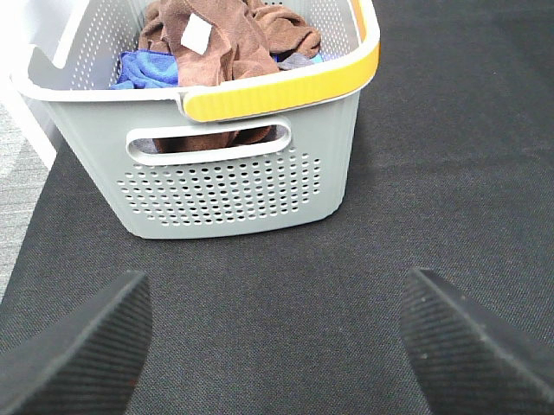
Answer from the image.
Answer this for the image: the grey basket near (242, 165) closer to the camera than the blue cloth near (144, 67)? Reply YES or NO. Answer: YES
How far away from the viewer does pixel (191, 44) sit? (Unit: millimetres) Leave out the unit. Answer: 450
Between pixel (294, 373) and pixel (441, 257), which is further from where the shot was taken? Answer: pixel (441, 257)
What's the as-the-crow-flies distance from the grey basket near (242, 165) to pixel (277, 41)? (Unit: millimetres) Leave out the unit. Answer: 252
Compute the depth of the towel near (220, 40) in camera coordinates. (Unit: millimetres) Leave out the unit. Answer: 460
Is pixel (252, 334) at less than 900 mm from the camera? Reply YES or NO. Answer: YES
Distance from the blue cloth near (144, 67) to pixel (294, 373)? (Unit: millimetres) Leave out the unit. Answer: 357
